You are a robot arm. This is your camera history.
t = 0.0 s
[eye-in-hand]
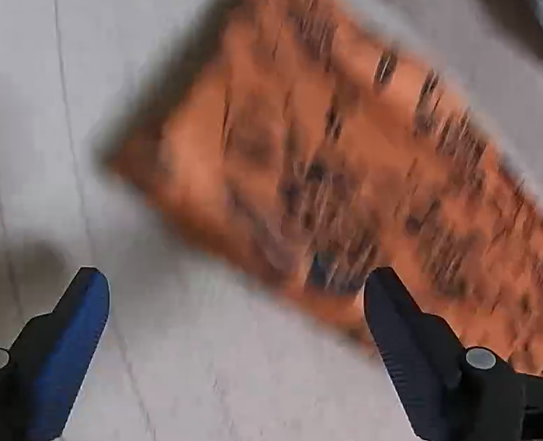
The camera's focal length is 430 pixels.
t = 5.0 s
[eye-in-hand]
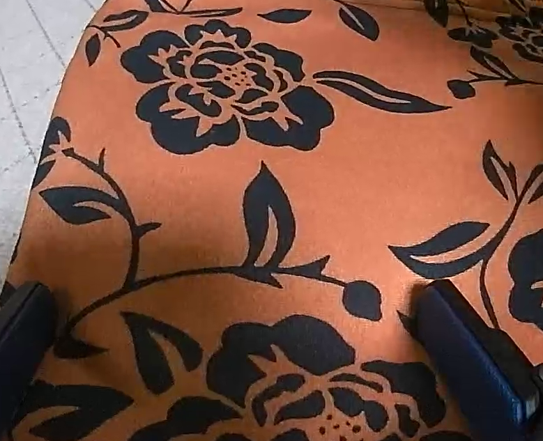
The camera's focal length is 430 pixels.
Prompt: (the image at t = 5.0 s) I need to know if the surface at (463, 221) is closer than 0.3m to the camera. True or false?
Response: True.

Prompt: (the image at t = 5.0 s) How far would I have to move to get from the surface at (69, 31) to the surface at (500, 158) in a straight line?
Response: 0.227m.

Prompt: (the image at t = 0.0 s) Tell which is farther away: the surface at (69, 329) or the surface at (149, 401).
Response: The surface at (149, 401).

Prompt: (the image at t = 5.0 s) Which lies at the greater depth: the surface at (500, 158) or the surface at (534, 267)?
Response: The surface at (500, 158).

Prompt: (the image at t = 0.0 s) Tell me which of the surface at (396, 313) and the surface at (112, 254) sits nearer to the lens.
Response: The surface at (396, 313).

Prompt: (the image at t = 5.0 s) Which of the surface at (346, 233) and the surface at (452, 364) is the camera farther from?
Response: The surface at (346, 233).

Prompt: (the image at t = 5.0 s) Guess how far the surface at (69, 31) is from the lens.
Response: 0.204m.

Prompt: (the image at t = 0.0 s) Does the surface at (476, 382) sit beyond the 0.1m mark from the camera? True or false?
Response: False.

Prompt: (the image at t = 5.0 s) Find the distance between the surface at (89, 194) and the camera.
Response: 0.138m.

